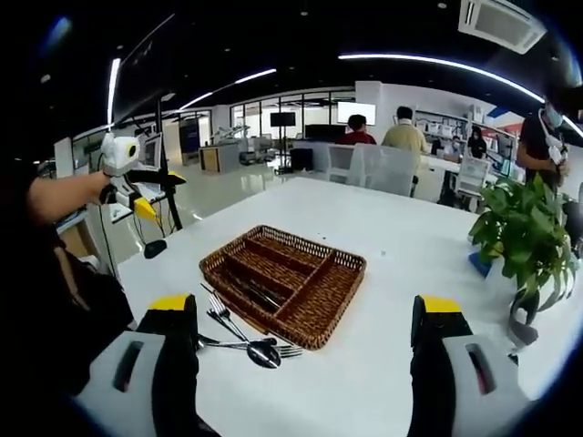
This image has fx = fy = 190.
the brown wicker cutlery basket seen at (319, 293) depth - 0.41 m
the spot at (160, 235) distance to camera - 2.22 m
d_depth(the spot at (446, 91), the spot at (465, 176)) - 1.30 m
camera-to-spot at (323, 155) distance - 4.62 m
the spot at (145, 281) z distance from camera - 0.40 m
